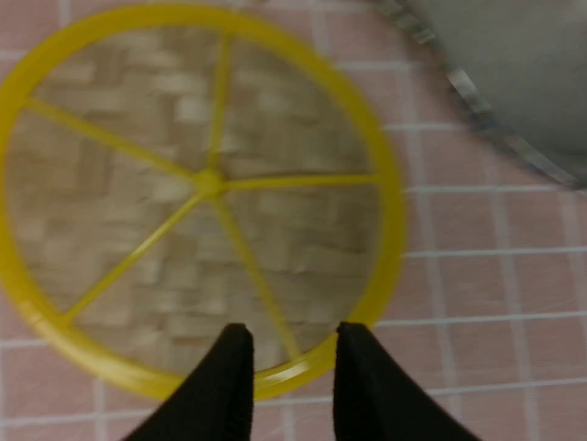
How far is the point at 446,341 to the point at 388,52? Report lengths in centimeters. Roughly is fine. Approx. 18 centimetres.
hey which is further back, the point at 447,105 or the point at 181,324 The point at 447,105.
Compared to the point at 203,274, how much farther from the lens is the point at 455,119? Report lengths in centimeters. Roughly is fine. Approx. 7 centimetres.
Determine the distance from the point at 459,410 to the point at 203,274. Report lengths in centimeters. Roughly is fine. Approx. 17 centimetres.
What's the camera depth reading for the point at 446,341? Report lengths in centimeters. Roughly is fine. Approx. 32 centimetres.
